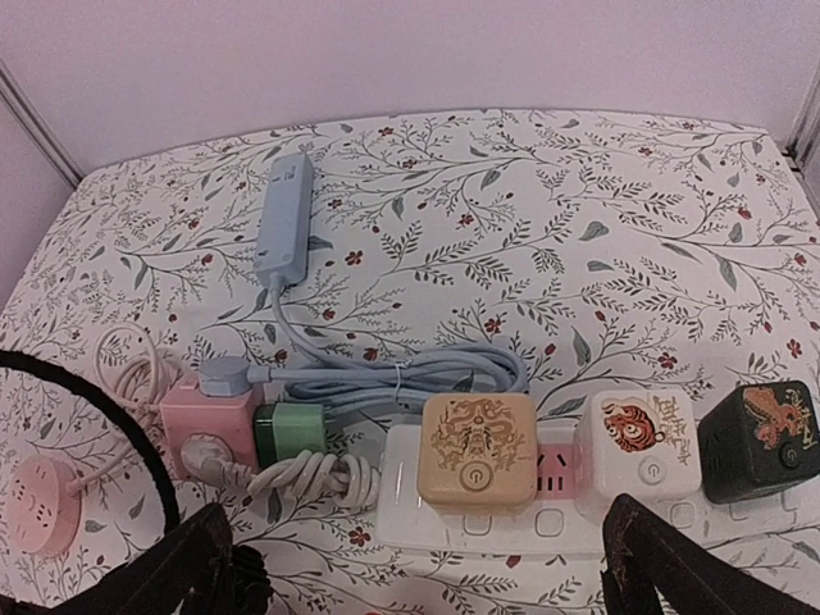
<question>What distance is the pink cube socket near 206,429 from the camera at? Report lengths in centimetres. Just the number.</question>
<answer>24.2</answer>
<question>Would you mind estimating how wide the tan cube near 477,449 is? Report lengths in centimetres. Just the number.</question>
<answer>5.6</answer>
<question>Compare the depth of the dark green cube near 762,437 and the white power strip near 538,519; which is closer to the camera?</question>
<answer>dark green cube</answer>
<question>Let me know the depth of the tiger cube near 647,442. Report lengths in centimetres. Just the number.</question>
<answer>18.0</answer>
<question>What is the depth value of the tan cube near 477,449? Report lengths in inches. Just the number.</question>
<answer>7.7</answer>
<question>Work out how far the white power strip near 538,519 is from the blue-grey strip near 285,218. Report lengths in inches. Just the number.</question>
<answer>13.0</answer>
